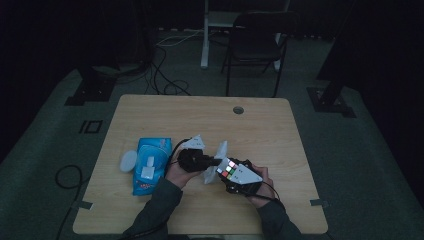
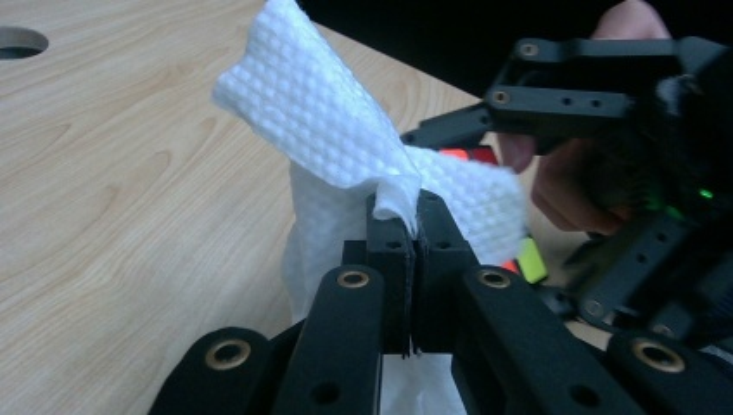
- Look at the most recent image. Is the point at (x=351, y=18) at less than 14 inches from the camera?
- no
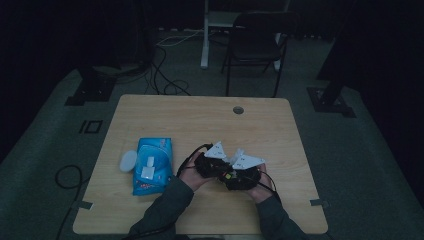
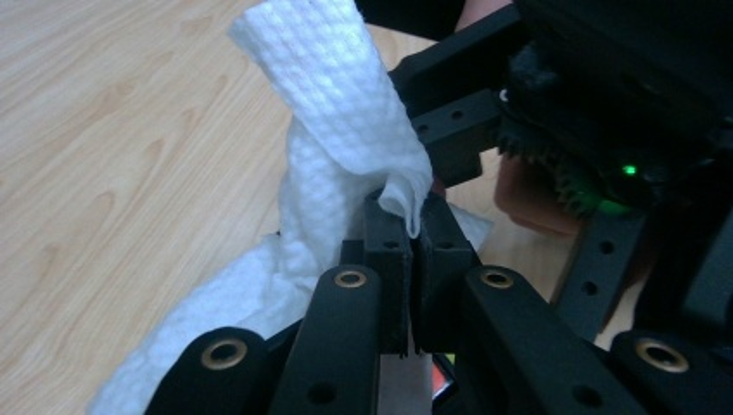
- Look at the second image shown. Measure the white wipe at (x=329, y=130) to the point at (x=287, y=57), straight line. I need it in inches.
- 0.8 inches
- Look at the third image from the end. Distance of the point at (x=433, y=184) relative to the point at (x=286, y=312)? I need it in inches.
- 5.0 inches
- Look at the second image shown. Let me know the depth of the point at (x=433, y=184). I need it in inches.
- 4.5 inches
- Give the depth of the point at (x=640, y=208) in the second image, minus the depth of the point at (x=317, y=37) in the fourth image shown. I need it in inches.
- 2.0 inches
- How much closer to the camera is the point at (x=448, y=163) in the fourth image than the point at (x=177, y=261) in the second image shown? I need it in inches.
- 3.3 inches
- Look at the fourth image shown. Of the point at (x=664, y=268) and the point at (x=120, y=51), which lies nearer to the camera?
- the point at (x=664, y=268)
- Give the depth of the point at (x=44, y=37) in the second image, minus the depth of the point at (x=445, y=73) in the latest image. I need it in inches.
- 7.4 inches
